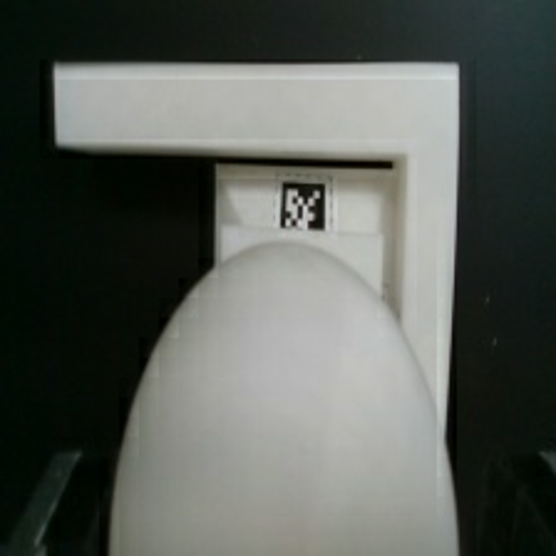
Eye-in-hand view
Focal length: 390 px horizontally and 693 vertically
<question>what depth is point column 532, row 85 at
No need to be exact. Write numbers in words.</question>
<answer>eighteen centimetres</answer>
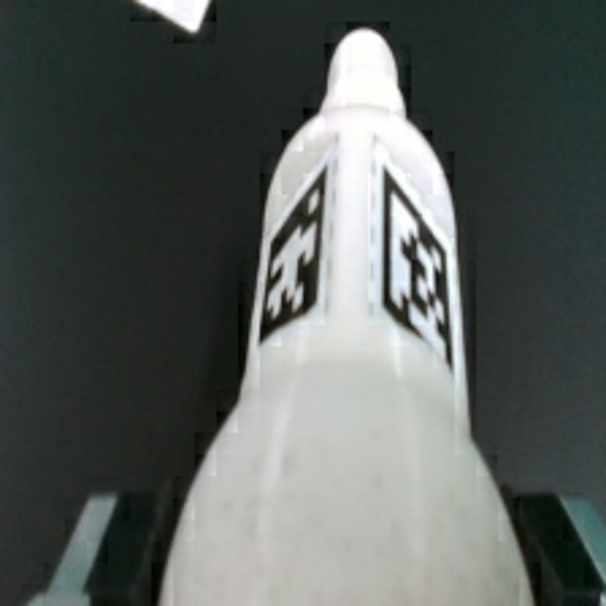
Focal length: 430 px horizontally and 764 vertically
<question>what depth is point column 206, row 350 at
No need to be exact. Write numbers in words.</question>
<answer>twelve centimetres</answer>
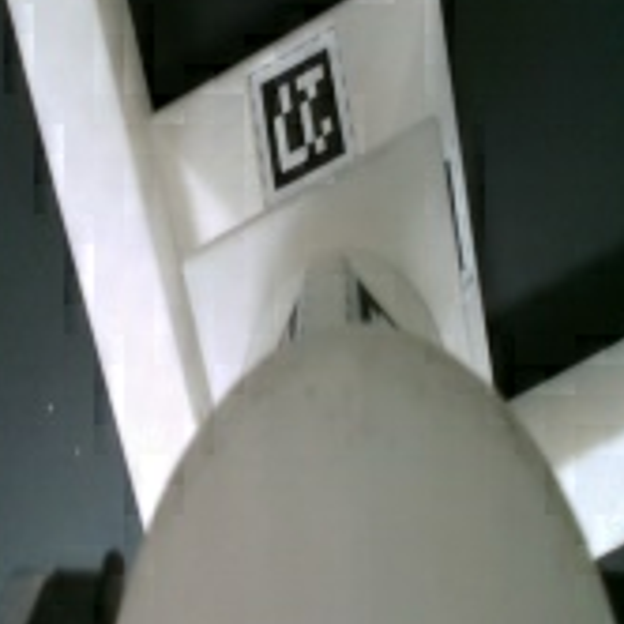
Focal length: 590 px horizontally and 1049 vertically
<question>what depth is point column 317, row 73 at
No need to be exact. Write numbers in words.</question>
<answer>seventeen centimetres</answer>
